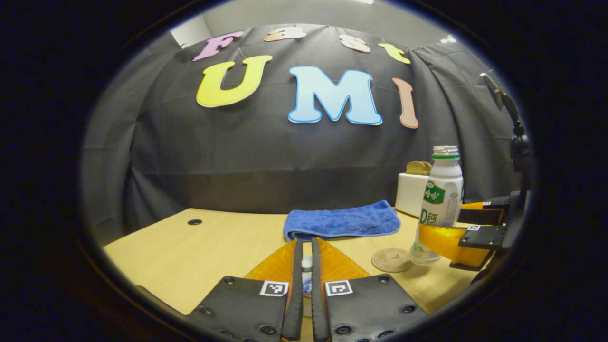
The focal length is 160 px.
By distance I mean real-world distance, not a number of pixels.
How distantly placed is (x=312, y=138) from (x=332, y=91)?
24.7 cm

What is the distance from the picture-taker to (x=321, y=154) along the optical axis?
0.576 meters

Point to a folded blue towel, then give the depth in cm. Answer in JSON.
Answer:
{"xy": [339, 221], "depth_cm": 43.0}

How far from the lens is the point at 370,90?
550mm

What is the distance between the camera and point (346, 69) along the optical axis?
543mm

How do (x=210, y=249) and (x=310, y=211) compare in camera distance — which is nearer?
(x=210, y=249)

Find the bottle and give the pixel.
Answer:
(440, 199)

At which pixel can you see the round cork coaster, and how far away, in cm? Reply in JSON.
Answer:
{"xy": [392, 260], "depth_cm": 23.5}

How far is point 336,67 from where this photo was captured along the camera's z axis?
0.541 m

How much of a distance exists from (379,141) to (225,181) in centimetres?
66.1

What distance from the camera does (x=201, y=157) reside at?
52.7 cm

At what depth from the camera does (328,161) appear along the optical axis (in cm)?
58.0

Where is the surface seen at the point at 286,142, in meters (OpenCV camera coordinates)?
(-0.079, -0.136, 0.566)

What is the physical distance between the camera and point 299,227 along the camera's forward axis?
0.389 meters

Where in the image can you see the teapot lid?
(307, 264)

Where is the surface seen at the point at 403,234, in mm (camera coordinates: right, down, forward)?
(274, 193, 343)

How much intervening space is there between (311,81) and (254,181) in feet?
1.731

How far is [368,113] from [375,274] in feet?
2.053

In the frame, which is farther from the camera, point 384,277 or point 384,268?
point 384,268

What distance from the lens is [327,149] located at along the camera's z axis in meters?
0.574

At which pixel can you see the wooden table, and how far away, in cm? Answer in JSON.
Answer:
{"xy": [199, 247], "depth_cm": 28.4}

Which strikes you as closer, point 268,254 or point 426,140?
point 268,254
